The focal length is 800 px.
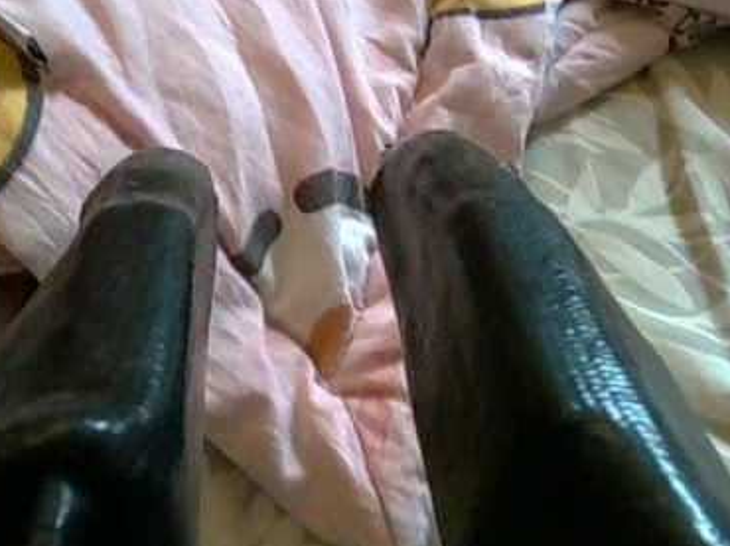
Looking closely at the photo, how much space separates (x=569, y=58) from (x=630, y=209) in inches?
2.58

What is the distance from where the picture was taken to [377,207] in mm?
119

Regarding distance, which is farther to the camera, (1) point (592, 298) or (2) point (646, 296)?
(2) point (646, 296)

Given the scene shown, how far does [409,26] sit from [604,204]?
0.101 metres

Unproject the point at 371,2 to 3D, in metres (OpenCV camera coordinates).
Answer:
(0.002, -0.100, 0.294)

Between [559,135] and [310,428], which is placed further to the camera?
[559,135]

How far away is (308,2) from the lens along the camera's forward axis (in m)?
0.271

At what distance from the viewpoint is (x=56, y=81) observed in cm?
20.2

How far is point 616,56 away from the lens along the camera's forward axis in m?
0.335

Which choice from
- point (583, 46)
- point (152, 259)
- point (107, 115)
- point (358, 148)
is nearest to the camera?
point (152, 259)

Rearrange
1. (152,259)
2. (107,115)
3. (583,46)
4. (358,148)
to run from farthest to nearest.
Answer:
(583,46) > (358,148) > (107,115) > (152,259)

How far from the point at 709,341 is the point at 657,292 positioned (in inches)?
0.93

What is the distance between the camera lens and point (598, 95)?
34.2cm

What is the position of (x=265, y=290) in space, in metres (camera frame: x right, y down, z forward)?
(-0.031, 0.005, 0.241)

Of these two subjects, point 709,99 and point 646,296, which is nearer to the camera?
point 646,296

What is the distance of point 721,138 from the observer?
1.089ft

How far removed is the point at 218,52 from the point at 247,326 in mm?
84

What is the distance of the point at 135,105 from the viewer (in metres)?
0.212

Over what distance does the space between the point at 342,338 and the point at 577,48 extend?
0.536 ft

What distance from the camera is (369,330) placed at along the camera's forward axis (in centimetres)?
25.1

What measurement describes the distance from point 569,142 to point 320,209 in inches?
5.02

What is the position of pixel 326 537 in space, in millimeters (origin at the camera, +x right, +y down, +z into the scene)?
(-13, 81, 244)

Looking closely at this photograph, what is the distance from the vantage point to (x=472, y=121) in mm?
286
